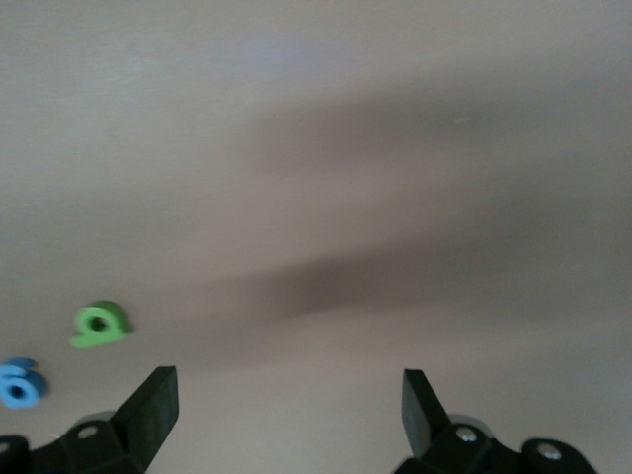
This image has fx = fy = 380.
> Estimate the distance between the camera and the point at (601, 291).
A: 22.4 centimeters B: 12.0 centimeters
A
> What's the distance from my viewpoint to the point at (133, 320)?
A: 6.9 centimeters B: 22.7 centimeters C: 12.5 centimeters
B
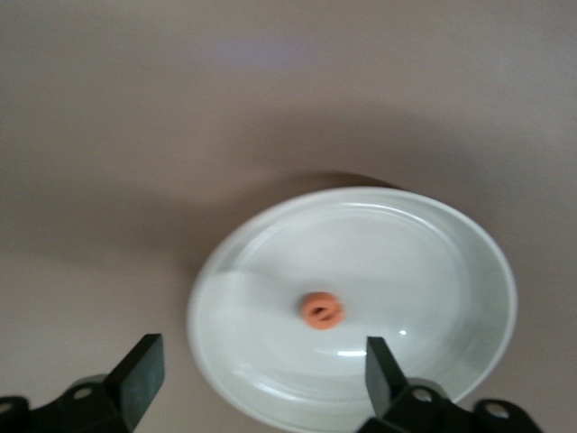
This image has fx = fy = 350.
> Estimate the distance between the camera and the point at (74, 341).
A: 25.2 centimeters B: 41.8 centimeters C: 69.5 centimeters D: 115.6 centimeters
A
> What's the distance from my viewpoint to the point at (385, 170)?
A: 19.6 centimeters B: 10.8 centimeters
A
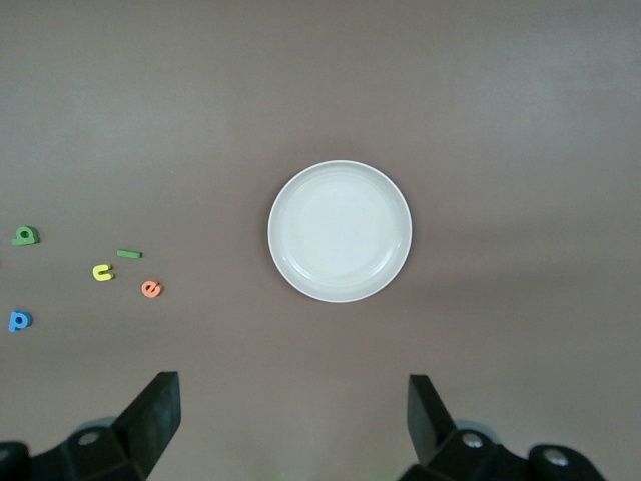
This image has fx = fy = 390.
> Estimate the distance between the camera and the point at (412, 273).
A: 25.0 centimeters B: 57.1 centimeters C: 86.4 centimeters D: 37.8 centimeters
B
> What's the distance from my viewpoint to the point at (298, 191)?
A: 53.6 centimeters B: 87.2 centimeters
A
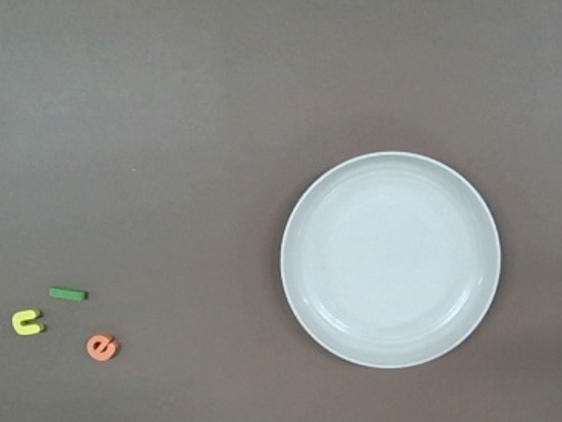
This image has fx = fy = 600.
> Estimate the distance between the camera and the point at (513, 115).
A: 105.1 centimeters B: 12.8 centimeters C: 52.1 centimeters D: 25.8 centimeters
C
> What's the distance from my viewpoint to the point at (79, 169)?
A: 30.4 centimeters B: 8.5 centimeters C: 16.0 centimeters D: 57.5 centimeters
D
